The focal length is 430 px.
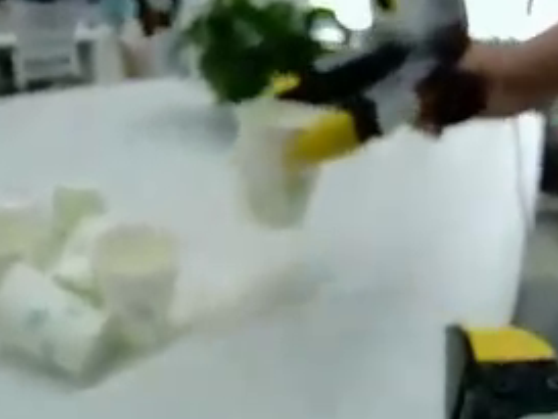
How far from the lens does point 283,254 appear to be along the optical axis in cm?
49.6

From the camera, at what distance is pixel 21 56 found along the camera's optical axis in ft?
7.940

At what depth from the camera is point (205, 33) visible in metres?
0.788

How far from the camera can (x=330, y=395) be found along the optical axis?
0.316 meters

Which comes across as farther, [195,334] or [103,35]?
[103,35]

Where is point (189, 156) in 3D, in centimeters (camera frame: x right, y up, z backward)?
(-15.6, 9.2, -74.5)

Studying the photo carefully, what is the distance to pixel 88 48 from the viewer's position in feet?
9.039

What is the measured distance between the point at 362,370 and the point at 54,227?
308 millimetres

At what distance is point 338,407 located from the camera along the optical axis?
1.000 feet

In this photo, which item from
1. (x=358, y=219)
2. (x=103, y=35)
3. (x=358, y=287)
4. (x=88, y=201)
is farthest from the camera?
(x=103, y=35)

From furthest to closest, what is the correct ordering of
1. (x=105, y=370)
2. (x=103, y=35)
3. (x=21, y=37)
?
(x=103, y=35) → (x=21, y=37) → (x=105, y=370)

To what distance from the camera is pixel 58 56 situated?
2612mm

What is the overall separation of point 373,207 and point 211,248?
10.60 inches

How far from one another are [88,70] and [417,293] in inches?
118.28

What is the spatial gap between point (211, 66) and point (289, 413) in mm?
700

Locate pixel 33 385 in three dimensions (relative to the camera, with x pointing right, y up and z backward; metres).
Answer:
(-0.171, -0.138, -0.267)

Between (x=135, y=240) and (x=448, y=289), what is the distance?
0.339m

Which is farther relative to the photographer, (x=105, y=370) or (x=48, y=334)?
(x=105, y=370)

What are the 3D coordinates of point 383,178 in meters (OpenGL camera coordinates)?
(0.184, 0.049, -0.751)

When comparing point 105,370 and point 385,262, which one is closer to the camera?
point 105,370

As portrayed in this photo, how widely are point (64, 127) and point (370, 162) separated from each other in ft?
2.058

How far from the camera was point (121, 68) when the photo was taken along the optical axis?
2.994m

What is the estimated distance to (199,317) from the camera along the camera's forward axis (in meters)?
0.378
